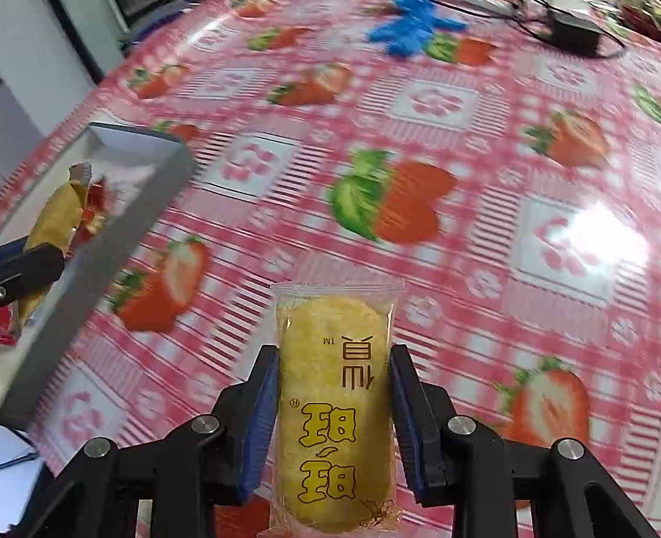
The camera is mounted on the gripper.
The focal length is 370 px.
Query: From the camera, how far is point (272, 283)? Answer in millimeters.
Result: 227 millimeters
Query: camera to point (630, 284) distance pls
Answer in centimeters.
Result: 17.5 centimeters
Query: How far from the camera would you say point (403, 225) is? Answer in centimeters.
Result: 23.1 centimeters
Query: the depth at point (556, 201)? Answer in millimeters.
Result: 217 millimeters
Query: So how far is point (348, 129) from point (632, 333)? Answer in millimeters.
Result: 262 millimeters
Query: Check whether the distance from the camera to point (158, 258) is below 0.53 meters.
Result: yes
